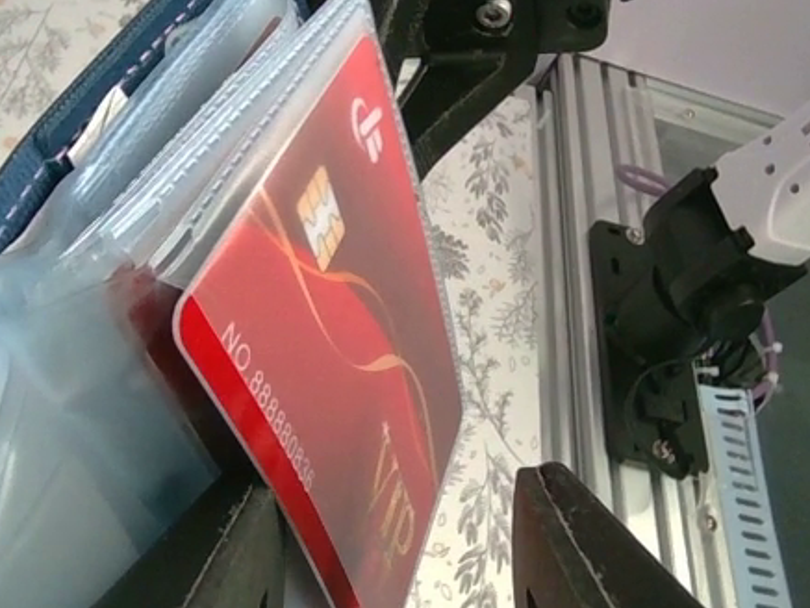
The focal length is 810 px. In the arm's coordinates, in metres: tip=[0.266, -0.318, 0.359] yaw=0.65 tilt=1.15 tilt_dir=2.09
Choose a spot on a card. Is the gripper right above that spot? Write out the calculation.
Card: at (316, 343)
Where the gripper would land: (367, 549)
Gap right in the image ≈ -0.013 m
Gap up in the image ≈ 0.016 m
Image right, in the arm's axes = (cos(yaw), sin(yaw)) = (cos(0.65), sin(0.65)) = (0.796, 0.605)
Image up, in the arm's axes = (-sin(yaw), cos(yaw)) = (-0.605, 0.796)
Move = gap right × image right + gap up × image up = -0.013 × (0.796, 0.605) + 0.016 × (-0.605, 0.796) = (-0.020, 0.005) m
Goal = tip + move = (0.266, -0.318) + (-0.020, 0.005) = (0.246, -0.313) m
Distance to move = √((-0.020)² + 0.005²) = 0.021 m
Lined up (within 0.02 m)? 0.021 ≥ 0.02, so no
